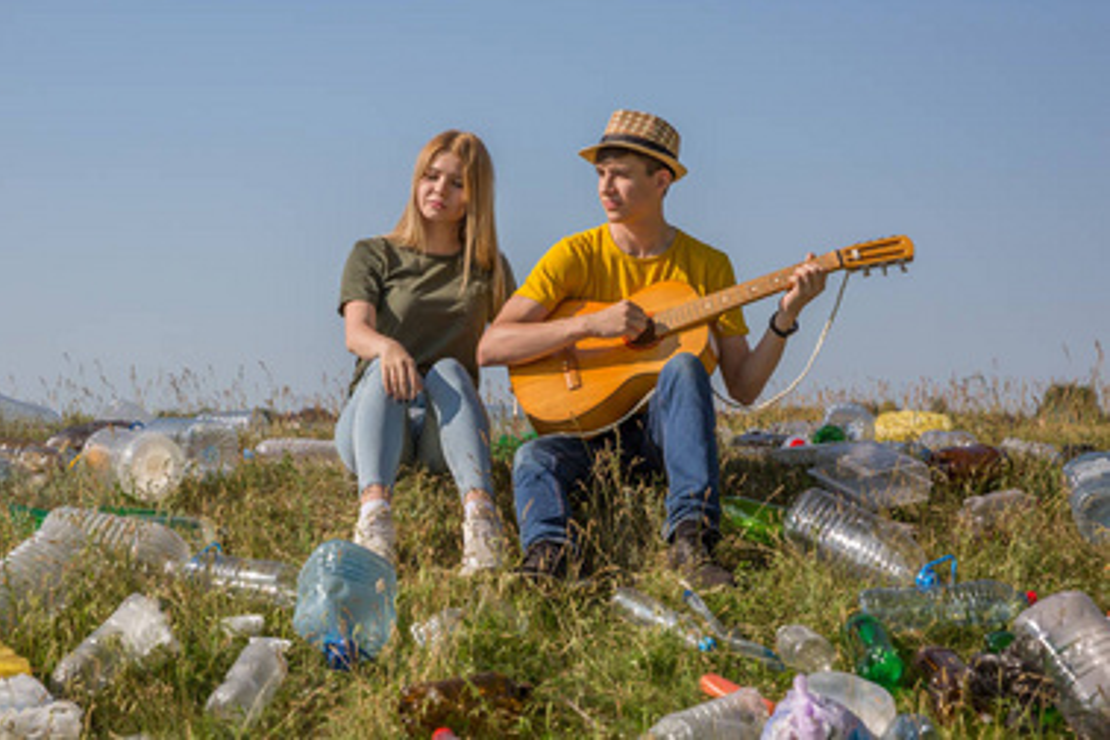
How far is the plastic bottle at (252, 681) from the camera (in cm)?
326.5
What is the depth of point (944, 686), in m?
3.199
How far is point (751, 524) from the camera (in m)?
4.910
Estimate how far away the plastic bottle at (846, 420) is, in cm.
832.4
